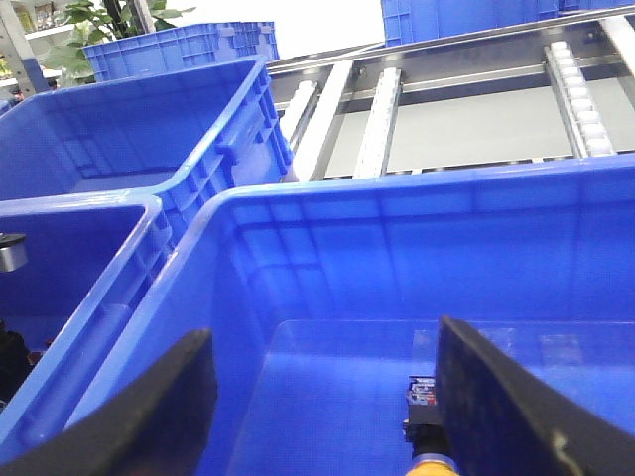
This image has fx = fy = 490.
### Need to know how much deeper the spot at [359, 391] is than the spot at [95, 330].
~7.4 cm.

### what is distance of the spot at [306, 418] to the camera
~41.4 cm.

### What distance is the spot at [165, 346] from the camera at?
~33.2 cm.

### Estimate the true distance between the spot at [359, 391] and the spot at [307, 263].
~11.9 cm.

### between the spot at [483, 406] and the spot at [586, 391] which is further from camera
The spot at [586, 391].

